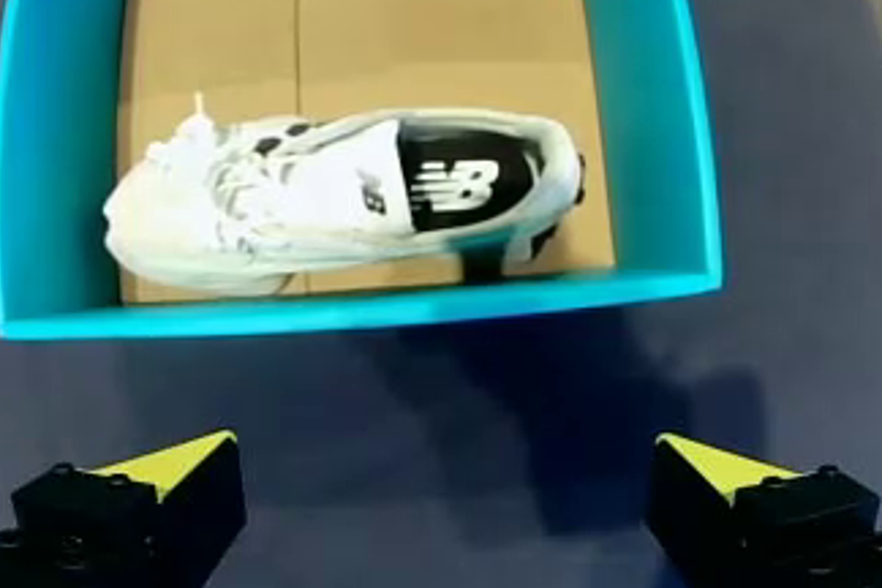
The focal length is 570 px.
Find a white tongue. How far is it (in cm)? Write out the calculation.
Pixel: (347, 186)
Edge pixels: (348, 137), (348, 230)
Size in pixels = 230 - 137 = 93 px
Actual size ≈ 4.5 cm
Depth = focal length * actual size / size in pixels = 570 * 4.5 / 93 = 27.6 cm
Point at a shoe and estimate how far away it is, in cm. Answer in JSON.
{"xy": [238, 208], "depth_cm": 28.6}
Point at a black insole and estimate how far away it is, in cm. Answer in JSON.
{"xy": [469, 178], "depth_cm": 33.4}
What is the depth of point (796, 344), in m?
0.398
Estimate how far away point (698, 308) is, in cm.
39.4
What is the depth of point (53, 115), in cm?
28.7
